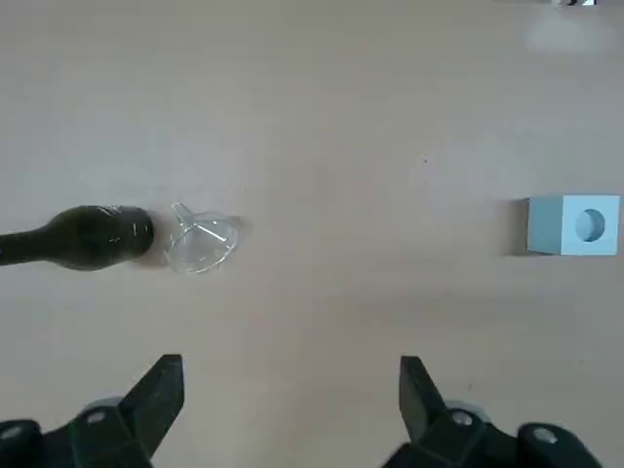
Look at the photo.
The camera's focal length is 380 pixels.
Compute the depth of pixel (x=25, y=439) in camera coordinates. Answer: 0.090 m.
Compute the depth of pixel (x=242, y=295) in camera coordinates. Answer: 0.625 m.
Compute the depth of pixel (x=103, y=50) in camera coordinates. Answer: 0.586 m.
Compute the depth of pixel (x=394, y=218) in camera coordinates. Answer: 0.629 m.
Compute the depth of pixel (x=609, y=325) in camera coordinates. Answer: 0.663 m.
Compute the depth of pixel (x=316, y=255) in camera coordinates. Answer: 0.627 m.
